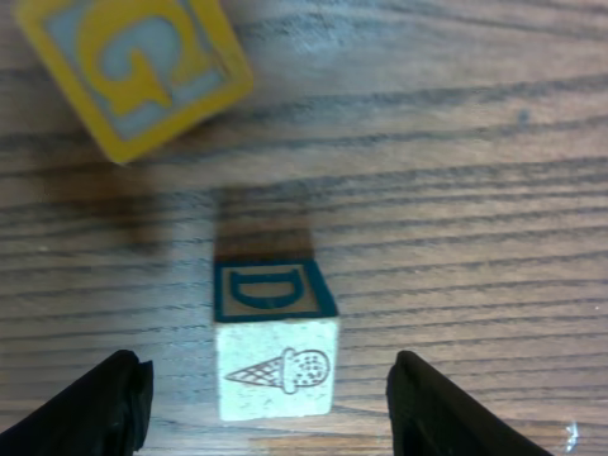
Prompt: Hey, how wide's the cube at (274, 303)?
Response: Approximately 1 inch.

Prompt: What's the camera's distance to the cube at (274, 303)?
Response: Roughly 4 inches from the viewpoint.

